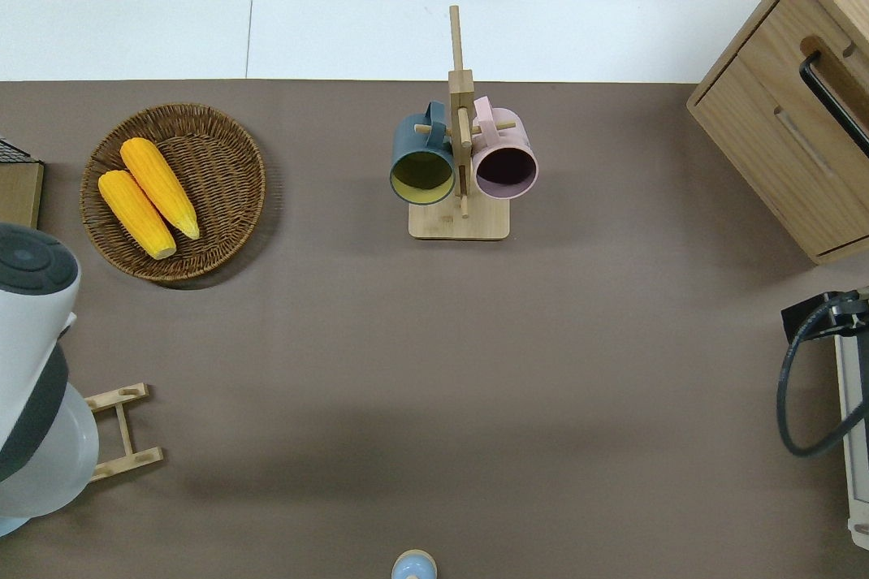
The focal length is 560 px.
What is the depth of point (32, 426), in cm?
37.3
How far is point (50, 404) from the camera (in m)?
0.39
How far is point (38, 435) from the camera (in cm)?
38.0
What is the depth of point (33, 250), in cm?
39.3
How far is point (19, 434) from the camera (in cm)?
36.5
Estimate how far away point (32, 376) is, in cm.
38.1
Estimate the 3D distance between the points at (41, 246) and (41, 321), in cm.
5.6
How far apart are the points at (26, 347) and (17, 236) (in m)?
0.08
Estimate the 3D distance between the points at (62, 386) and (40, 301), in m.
0.07
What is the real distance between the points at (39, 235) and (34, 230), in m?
0.007
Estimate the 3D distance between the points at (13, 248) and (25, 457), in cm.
14.1
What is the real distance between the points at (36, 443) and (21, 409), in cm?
3.1
